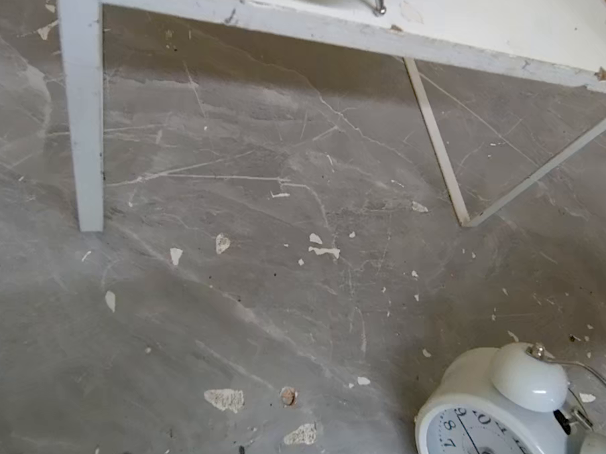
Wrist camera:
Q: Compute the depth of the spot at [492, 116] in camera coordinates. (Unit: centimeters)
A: The depth of the spot at [492, 116] is 45.6 cm.
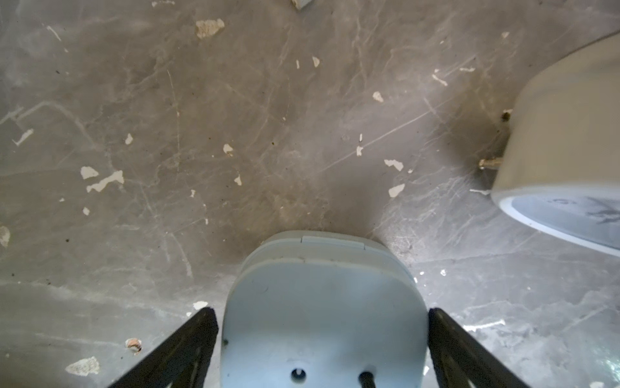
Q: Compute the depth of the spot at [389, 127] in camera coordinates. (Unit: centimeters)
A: The depth of the spot at [389, 127] is 11.9 cm.
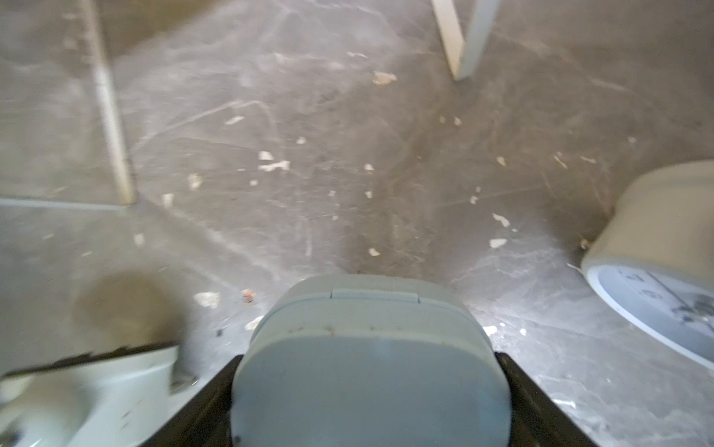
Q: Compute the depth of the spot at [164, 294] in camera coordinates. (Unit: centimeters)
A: The depth of the spot at [164, 294] is 20.3 cm.
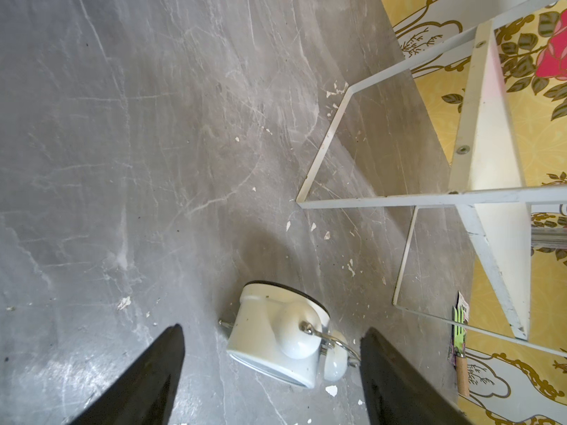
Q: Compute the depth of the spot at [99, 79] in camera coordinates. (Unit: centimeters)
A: The depth of the spot at [99, 79] is 15.7 cm.
